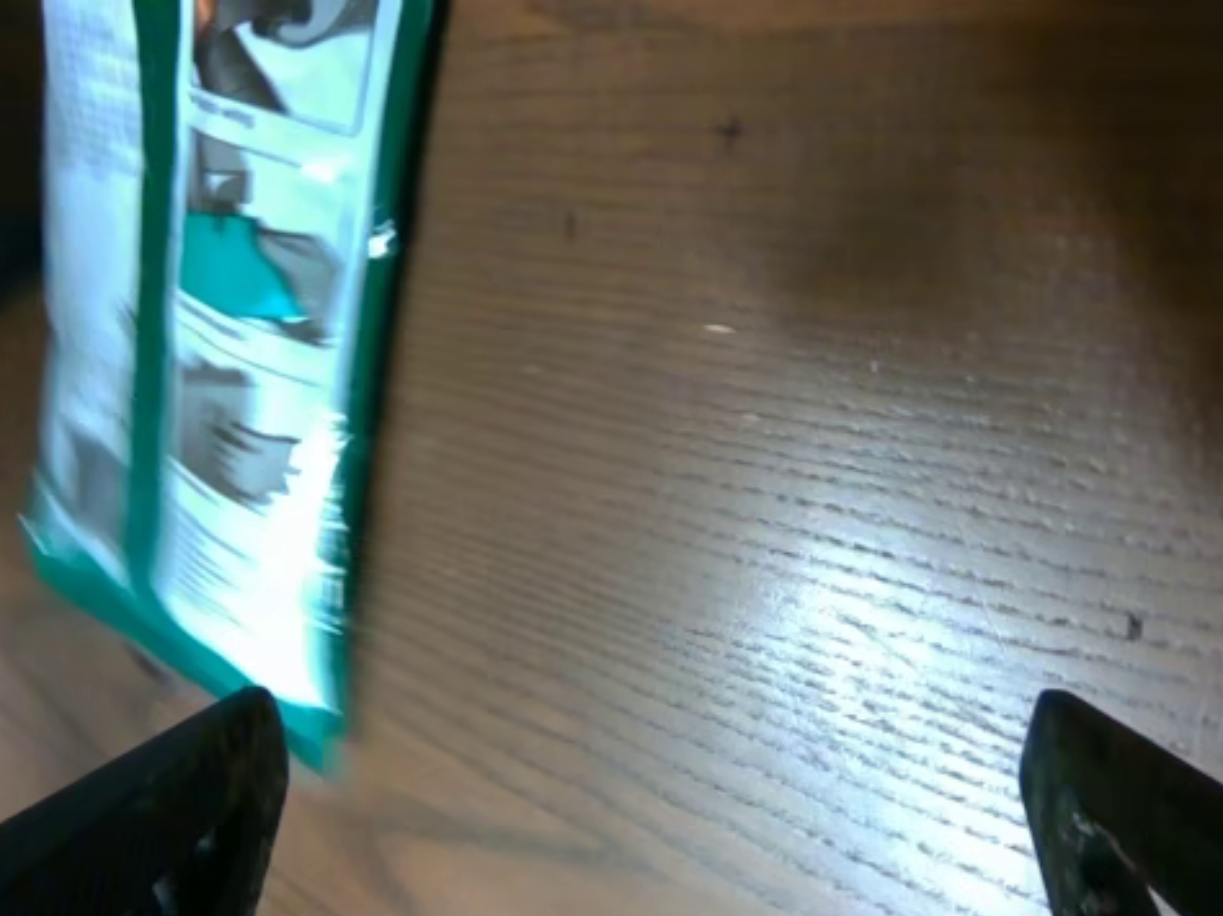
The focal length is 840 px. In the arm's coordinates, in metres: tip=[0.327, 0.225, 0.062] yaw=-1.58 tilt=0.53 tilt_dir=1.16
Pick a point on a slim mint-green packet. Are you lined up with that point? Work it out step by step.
Slim mint-green packet: at (230, 104)
Going straight down, the gripper lands at: (833, 568)
Gap right in the picture ≈ -0.148 m
Gap up in the picture ≈ 0.093 m
Picture right, in the arm's axes = (cos(yaw), sin(yaw)) = (cos(-1.58), sin(-1.58)) = (-0.009, -1.000)
Picture up, in the arm's axes = (-sin(yaw), cos(yaw)) = (1.000, -0.009)
Move = gap right × picture right + gap up × picture up = -0.148 × (-0.009, -1.000) + 0.093 × (1.000, -0.009) = (0.094, 0.147) m
New position = tip + move = (0.327, 0.225) + (0.094, 0.147) = (0.421, 0.372) m
Distance to move = √(0.094² + 0.147²) = 0.174 m
Lined up (within 0.02 m)? 0.174 ≥ 0.02, so no
